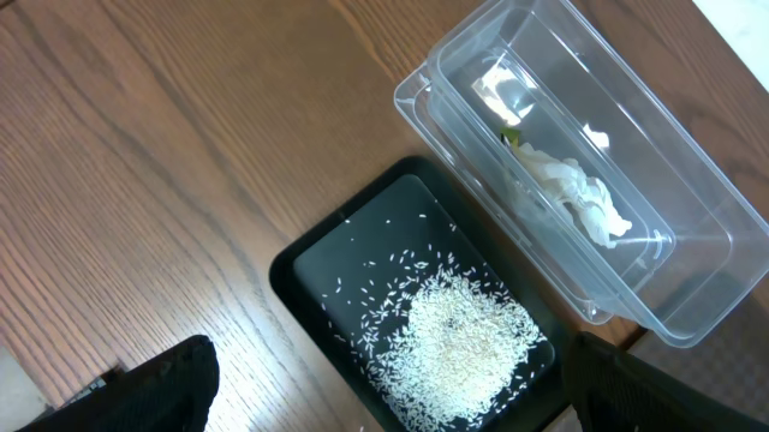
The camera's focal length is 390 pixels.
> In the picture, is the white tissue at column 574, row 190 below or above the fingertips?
above
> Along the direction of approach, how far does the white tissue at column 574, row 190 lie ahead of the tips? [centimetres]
26.2 cm
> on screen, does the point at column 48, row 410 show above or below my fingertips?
below
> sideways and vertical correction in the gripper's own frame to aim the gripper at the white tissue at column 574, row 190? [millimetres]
right by 173 mm; down by 63 mm
